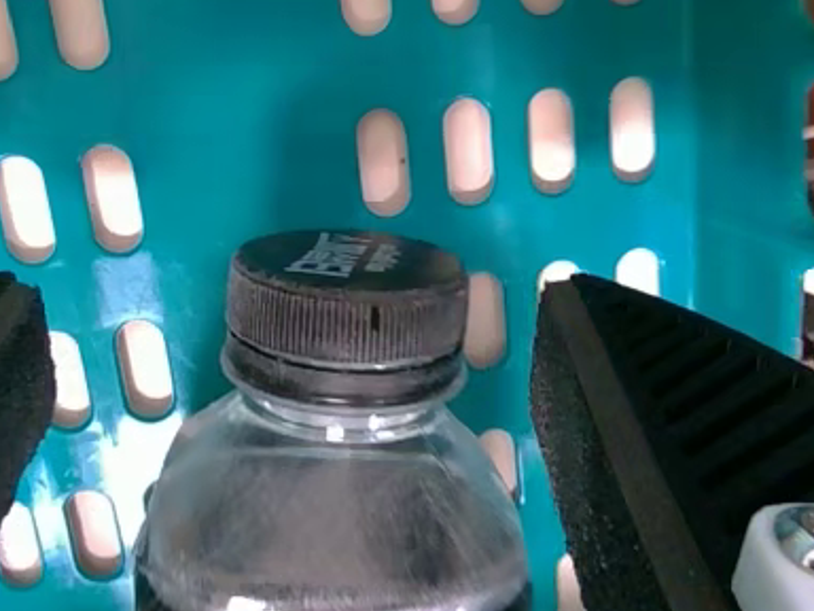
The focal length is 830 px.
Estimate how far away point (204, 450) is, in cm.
13.6
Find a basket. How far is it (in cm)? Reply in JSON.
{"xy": [107, 172], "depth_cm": 16.4}
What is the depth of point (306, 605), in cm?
11.6
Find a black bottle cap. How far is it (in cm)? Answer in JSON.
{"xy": [342, 319], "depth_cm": 12.0}
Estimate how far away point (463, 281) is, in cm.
13.1
